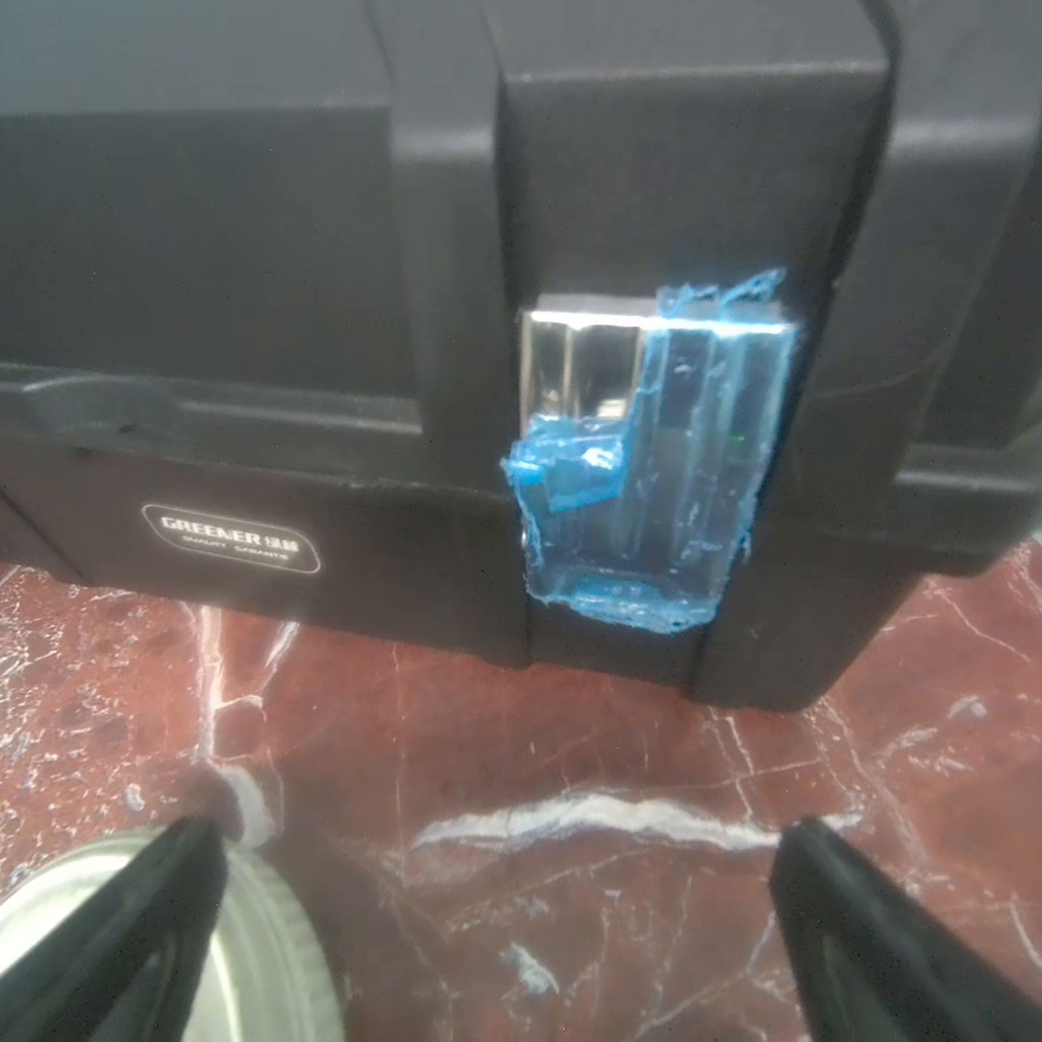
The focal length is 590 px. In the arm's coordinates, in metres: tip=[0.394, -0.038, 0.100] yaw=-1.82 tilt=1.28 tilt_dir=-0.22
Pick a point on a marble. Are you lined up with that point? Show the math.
Marble: at (516, 830)
Going straight down, the gripper lands at: (518, 975)
Offset right in the picture ~ 0.000 m
Offset up in the picture ~ 0.033 m
Picture right, in the arm's axes = (cos(yaw), sin(yaw)) = (cos(-1.82), sin(-1.82)) = (-0.247, -0.969)
Picture up, in the arm's axes = (-sin(yaw), cos(yaw)) = (0.969, -0.247)
Move = offset right * picture right + offset up * picture up = 0.000 * (-0.247, -0.969) + 0.033 * (0.969, -0.247) = (0.032, -0.008) m
New position = tip + move = (0.394, -0.038) + (0.032, -0.008) = (0.426, -0.046) m
Length of the move = sqrt(0.032**2 + (-0.008)**2) = 0.033 m
Lined up (within 0.02 m)? 0.033 >= 0.02, so no
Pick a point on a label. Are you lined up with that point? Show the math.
Label: at (226, 537)
Going straight down, the gripper lands at: (518, 975)
Offset right in the picture ~ -0.089 m
Offset up in the picture ~ 0.096 m
Picture right, in the arm's axes = (cos(yaw), sin(yaw)) = (cos(-1.82), sin(-1.82)) = (-0.247, -0.969)
Picture up, in the arm's axes = (-sin(yaw), cos(yaw)) = (0.969, -0.247)
Move = offset right * picture right + offset up * picture up = -0.089 * (-0.247, -0.969) + 0.096 * (0.969, -0.247) = (0.115, 0.063) m
New position = tip + move = (0.394, -0.038) + (0.115, 0.063) = (0.509, 0.025) m
Length of the move = sqrt(0.115**2 + 0.063**2) = 0.131 m
Lined up (within 0.02 m)? 0.131 >= 0.02, so no
